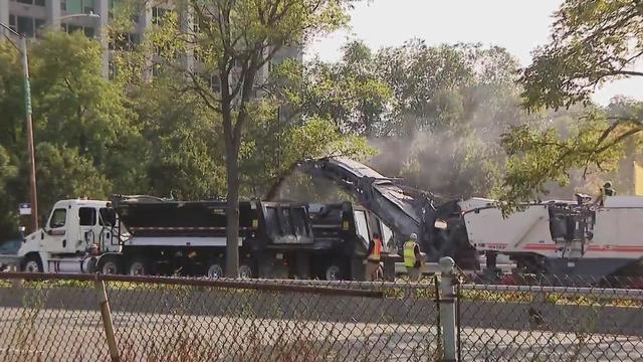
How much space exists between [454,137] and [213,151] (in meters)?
19.2

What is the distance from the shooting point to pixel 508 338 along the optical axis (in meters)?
6.86

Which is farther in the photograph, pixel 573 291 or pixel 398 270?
pixel 398 270

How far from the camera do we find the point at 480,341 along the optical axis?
5.69m

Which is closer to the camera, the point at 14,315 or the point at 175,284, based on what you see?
the point at 175,284

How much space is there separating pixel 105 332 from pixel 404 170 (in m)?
48.8

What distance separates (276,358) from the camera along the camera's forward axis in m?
5.39

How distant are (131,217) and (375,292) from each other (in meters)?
22.0

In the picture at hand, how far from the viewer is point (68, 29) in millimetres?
61656

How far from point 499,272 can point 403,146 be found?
35519mm

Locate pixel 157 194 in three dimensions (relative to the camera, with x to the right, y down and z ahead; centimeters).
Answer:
(-736, 61, 4181)

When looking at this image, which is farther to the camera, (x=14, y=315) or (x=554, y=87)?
(x=554, y=87)

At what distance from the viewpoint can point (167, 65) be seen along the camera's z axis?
1922cm

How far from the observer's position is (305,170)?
1073 inches

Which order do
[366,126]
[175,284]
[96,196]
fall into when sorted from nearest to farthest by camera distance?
[175,284] → [96,196] → [366,126]

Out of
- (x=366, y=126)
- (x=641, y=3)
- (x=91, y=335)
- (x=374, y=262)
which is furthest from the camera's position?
(x=366, y=126)

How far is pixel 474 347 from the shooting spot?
17.8 feet

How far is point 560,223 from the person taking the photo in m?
21.1

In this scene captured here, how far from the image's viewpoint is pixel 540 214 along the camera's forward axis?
21391mm

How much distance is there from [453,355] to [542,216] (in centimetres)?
1747

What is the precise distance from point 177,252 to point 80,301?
60.9 feet

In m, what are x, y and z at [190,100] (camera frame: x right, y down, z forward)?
(-2.94, -1.81, 20.89)

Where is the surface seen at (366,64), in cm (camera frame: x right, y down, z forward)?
(296, -769, 6188)
